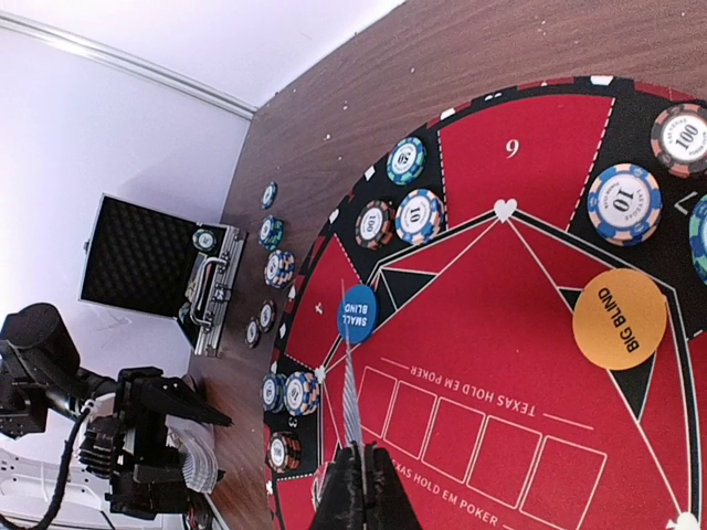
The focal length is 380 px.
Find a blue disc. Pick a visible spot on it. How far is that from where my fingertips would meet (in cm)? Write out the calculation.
Where the fingertips would meet: pixel (365, 462), depth ~ 9.2 cm
Blue disc: pixel (357, 314), depth ~ 29.7 cm
Ahead = object depth - fingertip depth = 29.7 - 9.2 = 20.5 cm
Right of the fingertips ~ -0.3 cm
Down from the fingertips ~ -1.3 cm
Total distance = sqrt(ahead**2 + right**2 + down**2) = sqrt(20.5**2 + (-0.3)**2 + (-1.3)**2) = 20.5 cm
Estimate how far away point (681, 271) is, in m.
0.129
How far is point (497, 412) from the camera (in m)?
0.187
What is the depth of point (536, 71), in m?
0.221
